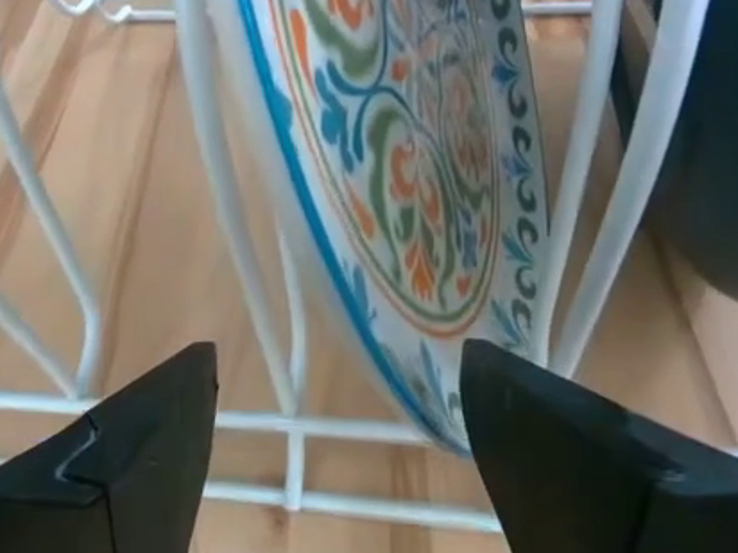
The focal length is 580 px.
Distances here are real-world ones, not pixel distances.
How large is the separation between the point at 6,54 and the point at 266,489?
294mm

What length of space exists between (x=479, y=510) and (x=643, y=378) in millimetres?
70

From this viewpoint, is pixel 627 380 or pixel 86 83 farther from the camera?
pixel 86 83

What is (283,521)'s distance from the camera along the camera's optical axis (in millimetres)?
180

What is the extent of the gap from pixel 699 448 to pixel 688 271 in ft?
0.55

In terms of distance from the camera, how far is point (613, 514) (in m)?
0.07

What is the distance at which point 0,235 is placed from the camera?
244mm

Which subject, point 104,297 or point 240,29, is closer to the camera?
point 240,29

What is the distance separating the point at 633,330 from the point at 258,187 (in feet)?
0.51

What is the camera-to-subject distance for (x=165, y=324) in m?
0.22

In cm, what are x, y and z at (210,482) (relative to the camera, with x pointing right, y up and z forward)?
(-5.2, -6.7, 18.5)

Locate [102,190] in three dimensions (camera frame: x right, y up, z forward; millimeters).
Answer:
(-123, 40, 254)

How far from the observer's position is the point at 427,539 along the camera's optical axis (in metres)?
0.18

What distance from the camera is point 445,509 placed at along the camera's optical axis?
180 millimetres

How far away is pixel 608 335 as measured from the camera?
207 millimetres

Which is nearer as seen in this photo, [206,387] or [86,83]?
[206,387]

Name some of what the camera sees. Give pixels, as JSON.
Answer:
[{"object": "patterned plate", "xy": [421, 165]}]

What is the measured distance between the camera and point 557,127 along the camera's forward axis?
257 mm
